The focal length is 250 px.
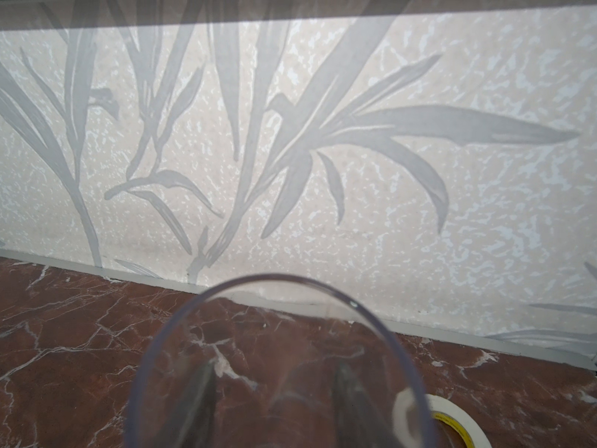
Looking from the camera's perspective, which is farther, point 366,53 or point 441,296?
point 441,296

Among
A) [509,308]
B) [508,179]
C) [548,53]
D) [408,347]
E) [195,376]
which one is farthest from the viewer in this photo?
[509,308]

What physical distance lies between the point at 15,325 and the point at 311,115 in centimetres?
49.0

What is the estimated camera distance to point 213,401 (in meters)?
0.08

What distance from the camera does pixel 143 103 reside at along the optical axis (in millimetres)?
324

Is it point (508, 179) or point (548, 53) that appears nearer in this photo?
point (548, 53)

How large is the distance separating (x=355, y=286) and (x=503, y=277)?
0.613 ft

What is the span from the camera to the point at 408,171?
32.3 cm

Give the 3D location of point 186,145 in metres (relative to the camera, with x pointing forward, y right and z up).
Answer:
(0.342, -0.161, 0.104)

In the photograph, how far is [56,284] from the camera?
385mm

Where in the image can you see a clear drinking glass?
(281, 329)

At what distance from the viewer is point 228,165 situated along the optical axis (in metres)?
0.35

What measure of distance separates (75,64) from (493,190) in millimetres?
554

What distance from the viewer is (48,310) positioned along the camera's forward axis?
0.34 m

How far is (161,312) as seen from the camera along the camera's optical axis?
35.5 centimetres

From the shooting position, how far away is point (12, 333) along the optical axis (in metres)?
0.30

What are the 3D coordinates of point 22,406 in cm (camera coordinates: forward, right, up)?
(23.3, -29.4, -18.2)

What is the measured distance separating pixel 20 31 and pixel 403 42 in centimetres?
48.7
